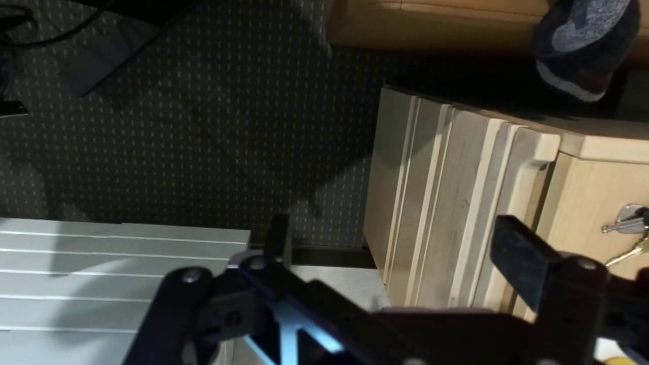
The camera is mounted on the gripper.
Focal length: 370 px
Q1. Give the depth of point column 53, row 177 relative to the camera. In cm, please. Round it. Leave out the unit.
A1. 103

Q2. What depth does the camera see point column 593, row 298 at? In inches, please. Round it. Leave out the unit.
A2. 4

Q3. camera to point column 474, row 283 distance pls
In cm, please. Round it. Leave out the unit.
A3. 40

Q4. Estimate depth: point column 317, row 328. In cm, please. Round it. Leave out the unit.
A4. 8

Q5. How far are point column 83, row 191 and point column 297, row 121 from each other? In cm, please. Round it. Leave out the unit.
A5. 63

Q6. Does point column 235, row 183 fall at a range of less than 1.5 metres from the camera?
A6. Yes

